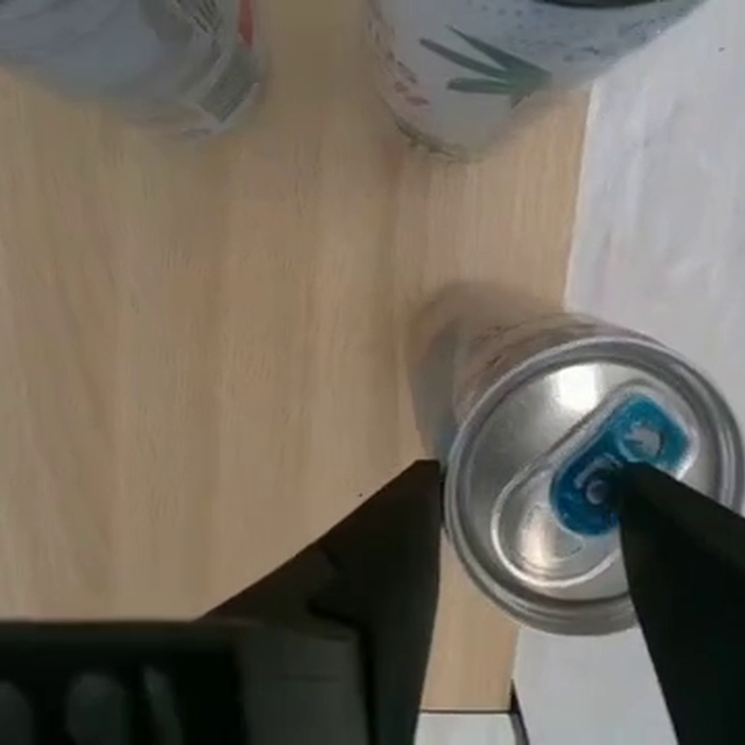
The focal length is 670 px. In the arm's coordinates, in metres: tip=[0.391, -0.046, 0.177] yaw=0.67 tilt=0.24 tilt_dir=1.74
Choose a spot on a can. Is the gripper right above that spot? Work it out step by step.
Can: pixel (160, 58)
Going straight down, the gripper lands at: (530, 483)
Error right in the image ~ -0.069 m
Error up in the image ~ 0.079 m
Image right, in the arm's axes = (cos(yaw), sin(yaw)) = (cos(0.67), sin(0.67)) = (0.784, 0.621)
Image up, in the arm's axes = (-sin(yaw), cos(yaw)) = (-0.621, 0.784)
Move = error right * image right + error up * image up = -0.069 * (0.784, 0.621) + 0.079 * (-0.621, 0.784) = (-0.103, 0.019) m
Target = tip + move = (0.391, -0.046) + (-0.103, 0.019) = (0.288, -0.027) m
Length of the move = sqrt((-0.103)**2 + 0.019**2) = 0.105 m
Lined up (within 0.02 m)? 0.105 >= 0.02, so no
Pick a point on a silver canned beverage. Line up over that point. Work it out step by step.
Silver canned beverage: pixel (559, 400)
Going straight down, the gripper lands at: (530, 483)
Error right in the image ~ 0.005 m
Error up in the image ~ 0.014 m
Image right, in the arm's axes = (cos(yaw), sin(yaw)) = (cos(0.67), sin(0.67)) = (0.784, 0.621)
Image up, in the arm's axes = (-sin(yaw), cos(yaw)) = (-0.621, 0.784)
Move = error right * image right + error up * image up = 0.005 * (0.784, 0.621) + 0.014 * (-0.621, 0.784) = (-0.005, 0.014) m
Target = tip + move = (0.391, -0.046) + (-0.005, 0.014) = (0.386, -0.032) m
Length of the move = sqrt((-0.005)**2 + 0.014**2) = 0.015 m
Lined up to begin with (within 0.02 m)? 0.015 < 0.02, so yes
